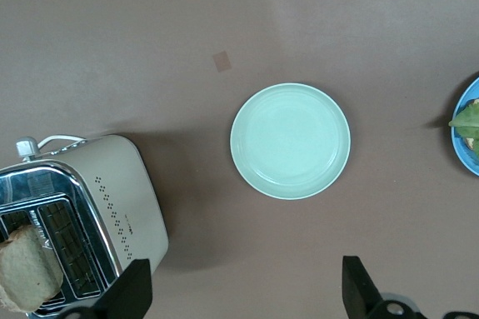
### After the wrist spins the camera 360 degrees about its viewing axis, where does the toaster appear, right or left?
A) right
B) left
B) left

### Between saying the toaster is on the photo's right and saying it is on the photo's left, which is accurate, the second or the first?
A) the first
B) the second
B) the second

